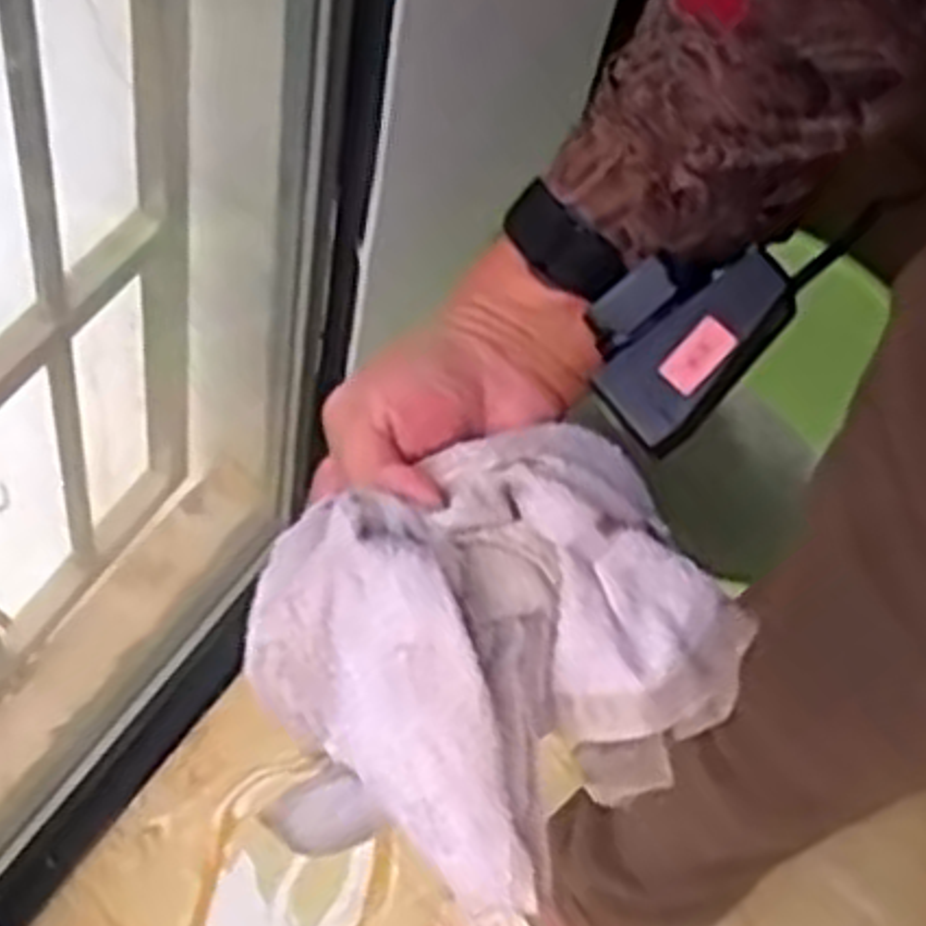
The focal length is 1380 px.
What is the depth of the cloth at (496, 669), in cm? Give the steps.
Edge pixels: (245, 649), (747, 649)
Real size ≈ 15.1 cm
Size in the image = 747 − 245 = 502 px
Depth = focal length × real size / size in the image = 1380 × 15.1 / 502 = 41.5 cm
